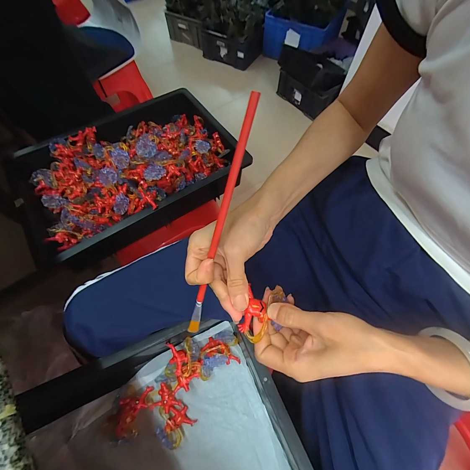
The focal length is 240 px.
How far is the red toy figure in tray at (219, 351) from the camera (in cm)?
40.9
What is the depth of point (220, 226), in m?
0.234
